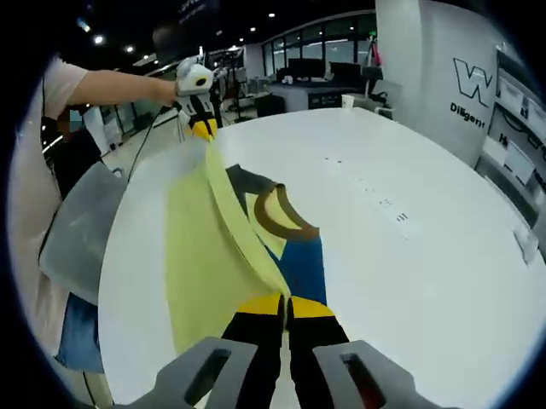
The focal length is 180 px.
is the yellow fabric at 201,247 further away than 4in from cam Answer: yep
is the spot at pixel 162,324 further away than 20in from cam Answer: nope
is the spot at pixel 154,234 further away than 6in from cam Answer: yep
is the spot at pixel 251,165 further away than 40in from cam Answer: nope
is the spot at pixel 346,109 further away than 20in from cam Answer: yep
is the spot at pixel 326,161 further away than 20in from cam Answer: nope
